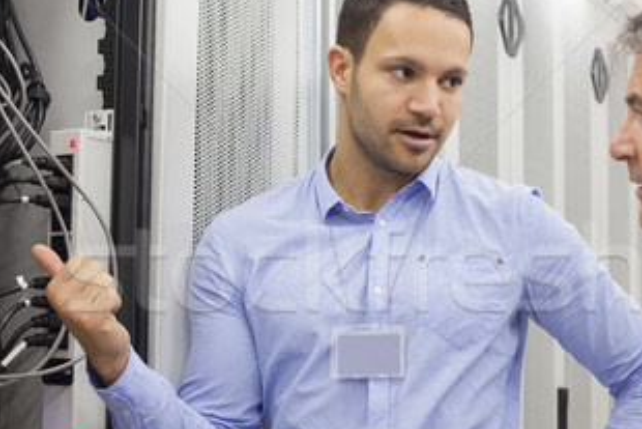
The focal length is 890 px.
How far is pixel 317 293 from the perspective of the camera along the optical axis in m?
1.42

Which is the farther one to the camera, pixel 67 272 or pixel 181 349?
pixel 181 349

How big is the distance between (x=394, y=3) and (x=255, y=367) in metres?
0.64

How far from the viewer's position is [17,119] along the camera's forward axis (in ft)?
5.40

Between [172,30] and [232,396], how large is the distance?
2.01 ft

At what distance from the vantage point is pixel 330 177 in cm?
157

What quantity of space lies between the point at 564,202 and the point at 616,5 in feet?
2.73

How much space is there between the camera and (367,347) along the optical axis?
1355mm

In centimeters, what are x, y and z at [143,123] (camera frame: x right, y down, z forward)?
(-29, -15, 149)

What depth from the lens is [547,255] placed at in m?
1.46

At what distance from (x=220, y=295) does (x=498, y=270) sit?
1.49 feet

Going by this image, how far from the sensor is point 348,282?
143cm

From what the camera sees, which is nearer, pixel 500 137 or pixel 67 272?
pixel 67 272

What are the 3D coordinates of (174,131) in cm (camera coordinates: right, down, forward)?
(-24, -14, 152)

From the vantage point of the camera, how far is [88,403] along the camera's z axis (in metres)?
1.44

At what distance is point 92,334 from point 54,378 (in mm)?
298

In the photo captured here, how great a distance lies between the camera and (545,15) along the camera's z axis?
8.65 ft

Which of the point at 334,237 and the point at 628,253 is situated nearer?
the point at 334,237

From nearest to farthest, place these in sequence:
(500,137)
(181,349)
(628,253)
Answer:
(181,349) < (500,137) < (628,253)

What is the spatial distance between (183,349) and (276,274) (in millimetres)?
227

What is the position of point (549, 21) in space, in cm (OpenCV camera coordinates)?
(68, -57, 266)

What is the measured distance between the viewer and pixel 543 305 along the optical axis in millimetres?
1464

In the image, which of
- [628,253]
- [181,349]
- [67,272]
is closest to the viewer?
[67,272]
